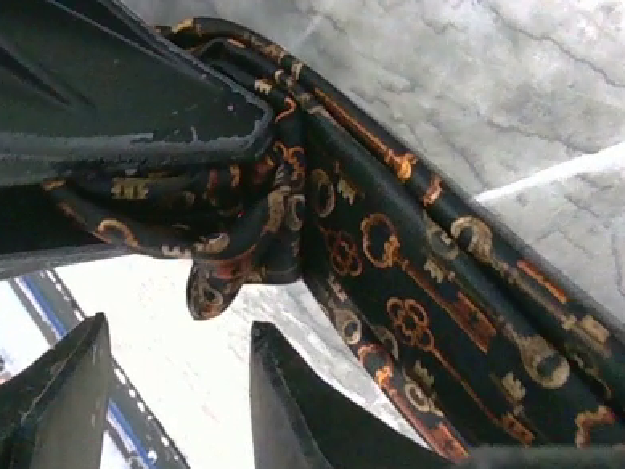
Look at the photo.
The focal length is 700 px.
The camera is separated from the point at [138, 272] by 26.7 centimeters.
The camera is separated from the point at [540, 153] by 10.7 centimeters.
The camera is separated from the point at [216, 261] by 13.4 centimeters.
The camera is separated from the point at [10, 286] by 49.2 centimeters.
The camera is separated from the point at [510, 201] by 11.5 centimeters.
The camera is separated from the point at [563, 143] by 10.3 centimeters.
